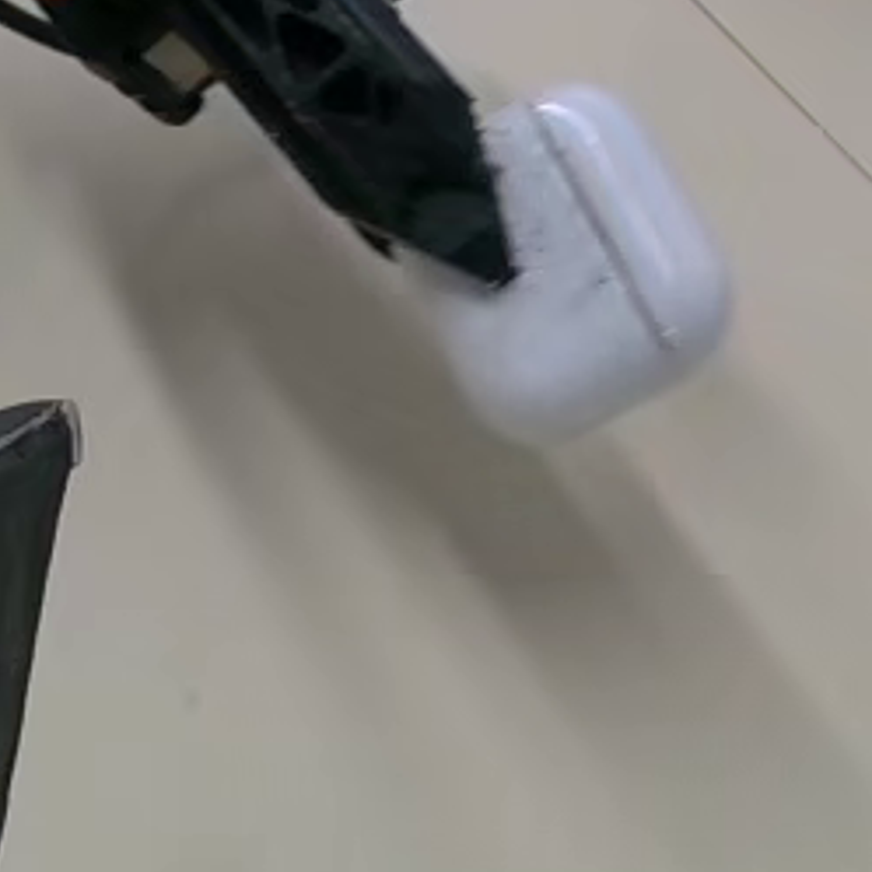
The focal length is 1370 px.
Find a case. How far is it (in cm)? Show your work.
Location: (586, 264)
Edges: (484, 149), (642, 401)
Apparent size = √((642 - 484)² + (401 - 149)²) = 297 px
True size ≈ 4.7 cm
Distance = focal length · true size / apparent size = 1370 · 4.7 / 297 = 21.7 cm
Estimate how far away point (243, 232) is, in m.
0.317
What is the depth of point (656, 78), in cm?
39.0
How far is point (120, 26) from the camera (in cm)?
23.4
